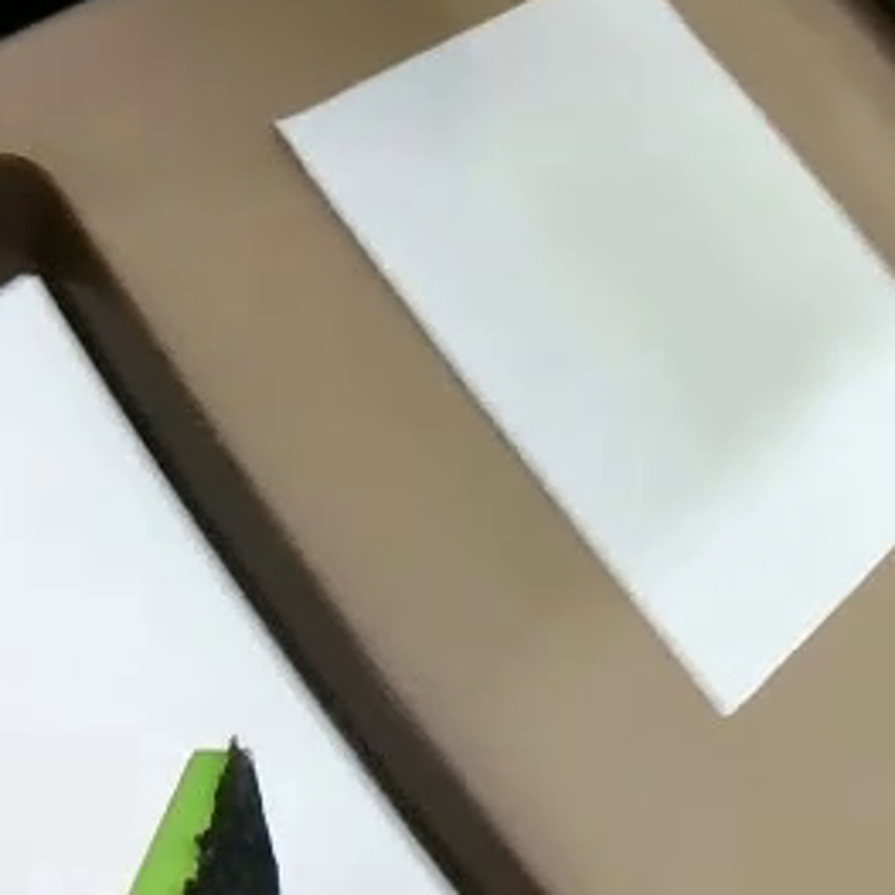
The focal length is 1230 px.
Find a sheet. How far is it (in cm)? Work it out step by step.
Location: (668, 318)
Opposite edges: (456, 42), (867, 572)
Size in the image = √((867 - 456)² + (572 - 42)²) = 671 px
Physical size ≈ 29.2 cm
Depth = focal length × physical size / size in the image = 1230 × 29.2 / 671 = 53.5 cm
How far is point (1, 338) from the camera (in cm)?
40.5
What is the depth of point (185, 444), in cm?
40.5
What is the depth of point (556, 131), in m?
0.530
